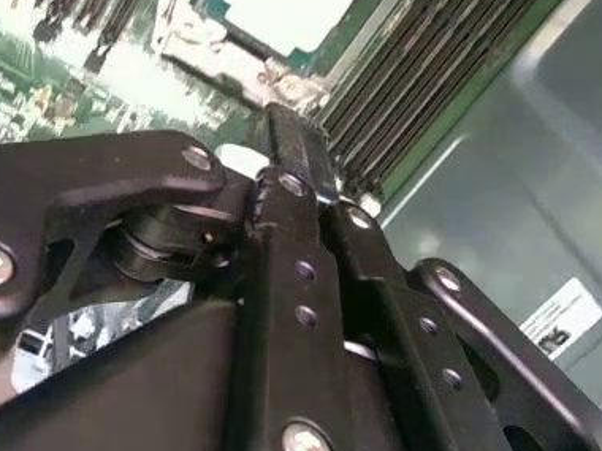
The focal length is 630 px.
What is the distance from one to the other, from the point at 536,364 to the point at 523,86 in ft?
0.54

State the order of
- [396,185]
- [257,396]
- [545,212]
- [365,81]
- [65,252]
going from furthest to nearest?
[396,185], [365,81], [545,212], [65,252], [257,396]

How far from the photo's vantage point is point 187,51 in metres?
0.23

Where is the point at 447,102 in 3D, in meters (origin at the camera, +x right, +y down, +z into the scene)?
(0.060, -0.051, 0.260)

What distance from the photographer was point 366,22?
0.24m

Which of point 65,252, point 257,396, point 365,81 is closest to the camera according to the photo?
point 257,396

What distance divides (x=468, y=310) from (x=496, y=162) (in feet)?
0.45

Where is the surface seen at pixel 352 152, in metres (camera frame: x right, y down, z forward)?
(0.022, -0.031, 0.270)

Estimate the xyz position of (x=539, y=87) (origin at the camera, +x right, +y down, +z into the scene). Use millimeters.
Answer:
(89, -52, 239)

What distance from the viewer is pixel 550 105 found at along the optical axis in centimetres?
22.9

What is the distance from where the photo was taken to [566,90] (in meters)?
0.23

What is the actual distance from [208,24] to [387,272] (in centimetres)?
15.1

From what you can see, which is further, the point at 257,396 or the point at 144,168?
the point at 144,168

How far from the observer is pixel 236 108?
25.7 centimetres

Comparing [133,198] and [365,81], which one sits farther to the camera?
[365,81]

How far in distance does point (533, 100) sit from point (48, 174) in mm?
199

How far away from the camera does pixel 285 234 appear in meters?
0.10

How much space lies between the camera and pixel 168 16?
0.23 m

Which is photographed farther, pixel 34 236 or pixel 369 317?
pixel 369 317

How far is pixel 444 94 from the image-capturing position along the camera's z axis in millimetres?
258

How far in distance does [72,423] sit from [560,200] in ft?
0.59

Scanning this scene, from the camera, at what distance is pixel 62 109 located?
24.7cm

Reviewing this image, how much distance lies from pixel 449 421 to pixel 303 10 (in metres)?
0.18
